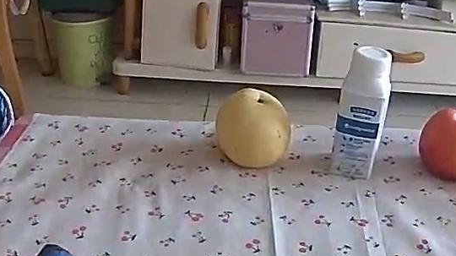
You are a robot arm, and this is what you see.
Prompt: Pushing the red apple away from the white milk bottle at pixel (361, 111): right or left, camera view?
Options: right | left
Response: right

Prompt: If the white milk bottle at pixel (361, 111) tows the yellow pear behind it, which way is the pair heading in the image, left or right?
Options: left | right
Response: right

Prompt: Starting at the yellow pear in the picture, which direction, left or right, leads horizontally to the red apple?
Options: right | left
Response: right

